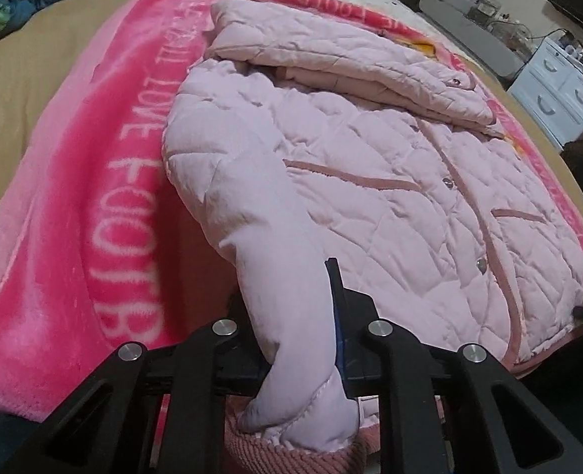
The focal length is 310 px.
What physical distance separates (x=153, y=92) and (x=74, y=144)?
0.132 m

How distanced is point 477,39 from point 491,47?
0.483 feet

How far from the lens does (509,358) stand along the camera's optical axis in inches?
8.24

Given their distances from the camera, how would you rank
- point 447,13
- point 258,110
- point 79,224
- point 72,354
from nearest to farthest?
point 72,354 → point 79,224 → point 258,110 → point 447,13

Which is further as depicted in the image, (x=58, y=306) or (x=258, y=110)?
(x=258, y=110)

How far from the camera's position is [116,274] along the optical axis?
7.05 inches

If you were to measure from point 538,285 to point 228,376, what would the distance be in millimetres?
330

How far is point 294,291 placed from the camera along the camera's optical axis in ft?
0.263

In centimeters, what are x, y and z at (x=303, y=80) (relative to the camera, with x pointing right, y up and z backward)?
(1.3, 18.5, -33.2)

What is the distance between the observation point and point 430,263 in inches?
8.58

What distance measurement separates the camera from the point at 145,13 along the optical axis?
40.4 cm

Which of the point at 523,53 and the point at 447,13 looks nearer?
the point at 523,53

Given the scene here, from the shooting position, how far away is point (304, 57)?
305 millimetres

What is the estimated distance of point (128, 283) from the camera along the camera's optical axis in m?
0.181

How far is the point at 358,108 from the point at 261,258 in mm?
313

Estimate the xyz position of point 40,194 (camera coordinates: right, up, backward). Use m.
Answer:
(-0.175, 0.022, -0.161)

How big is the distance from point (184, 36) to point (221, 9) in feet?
0.256

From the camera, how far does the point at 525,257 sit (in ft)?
0.863

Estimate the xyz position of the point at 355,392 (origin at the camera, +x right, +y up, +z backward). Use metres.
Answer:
(0.015, -0.038, -0.068)

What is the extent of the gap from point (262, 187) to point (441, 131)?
36.8 cm

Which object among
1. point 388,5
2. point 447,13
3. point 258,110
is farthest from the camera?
point 447,13

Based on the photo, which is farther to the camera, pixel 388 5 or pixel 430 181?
pixel 388 5

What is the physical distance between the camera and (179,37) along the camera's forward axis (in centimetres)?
38.2
